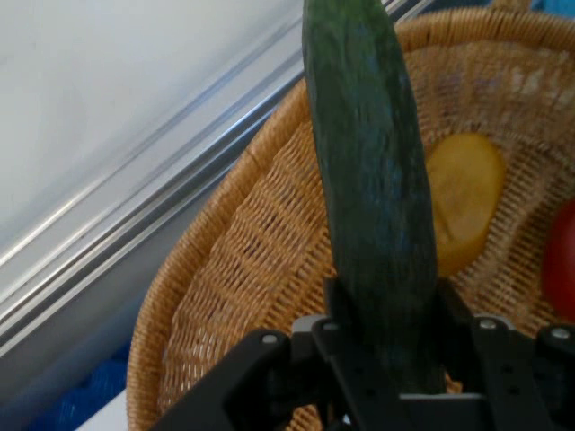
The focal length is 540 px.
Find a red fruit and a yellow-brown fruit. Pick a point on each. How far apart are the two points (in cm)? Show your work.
Red fruit: at (561, 268), depth ≈ 28.0 cm
Yellow-brown fruit: at (467, 197), depth ≈ 31.1 cm
Offset across the image ≈ 5.3 cm
Depth offset = 31.1 - 28.0 = 3.1 cm
Distance = √(offset across the image² + depth offset²) = √(5.3² + 3.1²) = 6.1 cm
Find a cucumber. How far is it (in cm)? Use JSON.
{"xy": [374, 180], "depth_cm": 14.9}
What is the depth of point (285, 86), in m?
0.473
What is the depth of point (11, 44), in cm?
45.1
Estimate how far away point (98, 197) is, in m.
0.487
